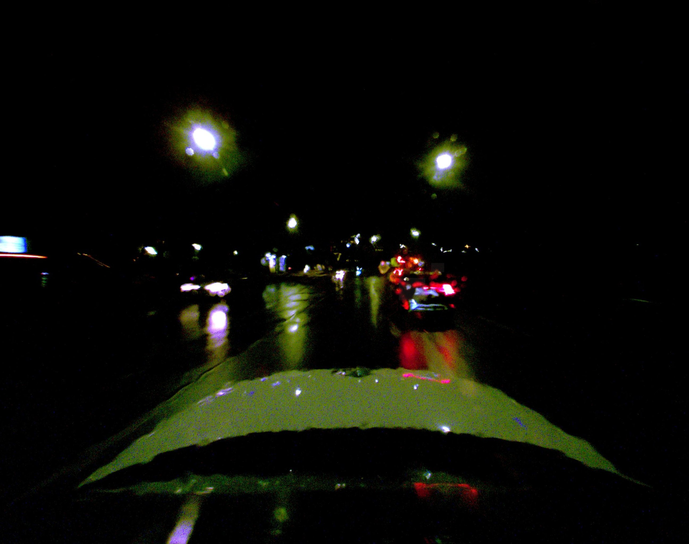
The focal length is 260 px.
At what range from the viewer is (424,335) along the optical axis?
7.26m

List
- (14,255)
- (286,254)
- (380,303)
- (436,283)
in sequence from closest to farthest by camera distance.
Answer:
(436,283), (380,303), (14,255), (286,254)

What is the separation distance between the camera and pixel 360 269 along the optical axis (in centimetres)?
5594

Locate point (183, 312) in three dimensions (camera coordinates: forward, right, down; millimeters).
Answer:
(9750, -6266, 1573)

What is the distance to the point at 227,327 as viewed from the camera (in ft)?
23.8

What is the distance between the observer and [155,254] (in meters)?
13.8

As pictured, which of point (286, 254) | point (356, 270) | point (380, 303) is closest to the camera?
point (380, 303)

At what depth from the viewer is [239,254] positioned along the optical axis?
212 feet

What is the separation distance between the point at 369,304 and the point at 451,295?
5042 millimetres

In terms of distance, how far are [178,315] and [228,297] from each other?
4941 millimetres

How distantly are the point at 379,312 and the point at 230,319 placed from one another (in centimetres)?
524

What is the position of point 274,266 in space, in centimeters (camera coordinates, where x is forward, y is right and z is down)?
(7311, -2112, -117)

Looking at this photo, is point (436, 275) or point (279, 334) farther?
point (436, 275)

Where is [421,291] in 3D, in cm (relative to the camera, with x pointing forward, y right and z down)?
(747, 209, 60)

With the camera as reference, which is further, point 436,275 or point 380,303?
point 380,303

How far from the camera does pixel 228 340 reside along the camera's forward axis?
19.2 ft

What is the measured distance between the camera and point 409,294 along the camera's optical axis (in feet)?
24.8

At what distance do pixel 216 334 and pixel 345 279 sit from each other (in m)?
50.1

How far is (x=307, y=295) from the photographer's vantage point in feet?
54.9

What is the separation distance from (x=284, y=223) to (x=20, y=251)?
26.0m

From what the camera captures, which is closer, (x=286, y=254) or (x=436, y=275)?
(x=436, y=275)

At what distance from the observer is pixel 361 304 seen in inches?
480

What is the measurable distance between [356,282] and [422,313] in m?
48.6
